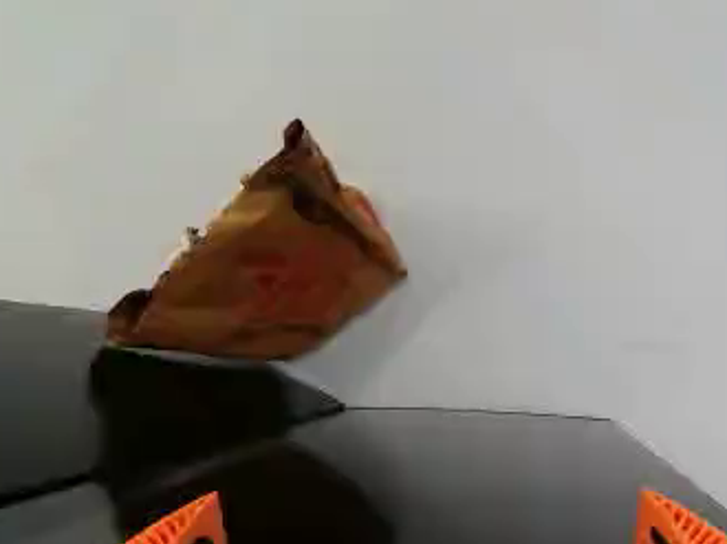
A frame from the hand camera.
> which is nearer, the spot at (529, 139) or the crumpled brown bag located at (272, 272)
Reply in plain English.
Comparing the spot at (529, 139) with the crumpled brown bag located at (272, 272), the nearer to the camera is the crumpled brown bag located at (272, 272).
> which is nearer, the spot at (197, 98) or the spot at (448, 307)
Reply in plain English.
Comparing the spot at (197, 98) with the spot at (448, 307), the nearer to the camera is the spot at (448, 307).
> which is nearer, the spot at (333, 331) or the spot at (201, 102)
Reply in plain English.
Comparing the spot at (333, 331) with the spot at (201, 102), the nearer to the camera is the spot at (333, 331).
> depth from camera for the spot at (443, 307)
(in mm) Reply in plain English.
The estimated depth of the spot at (443, 307) from the camera is 947 millimeters.
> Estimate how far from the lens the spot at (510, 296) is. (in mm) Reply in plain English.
In camera coordinates, the spot at (510, 296) has a depth of 916 millimeters.
